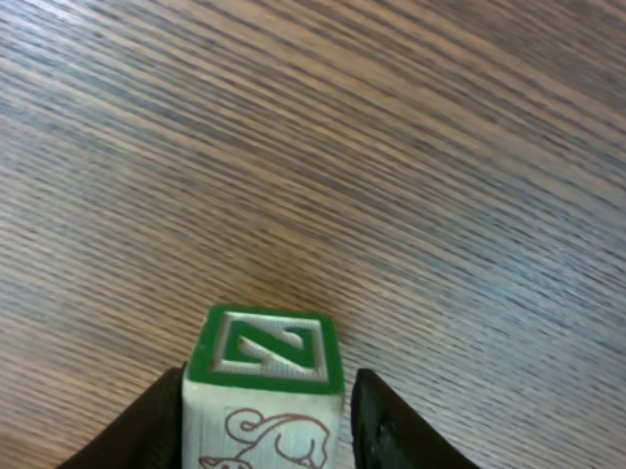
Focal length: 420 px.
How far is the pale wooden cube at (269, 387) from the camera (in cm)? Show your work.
Physical span: about 3.0 cm
Edges: (183, 387), (343, 387)
Apparent span = 343 - 183 = 160 px
Depth = focal length * physical span / apparent span = 420 * 3.0 / 160 = 7.9 cm
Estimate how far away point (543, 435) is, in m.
0.113
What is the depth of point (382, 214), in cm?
9.6
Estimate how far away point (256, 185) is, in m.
0.095
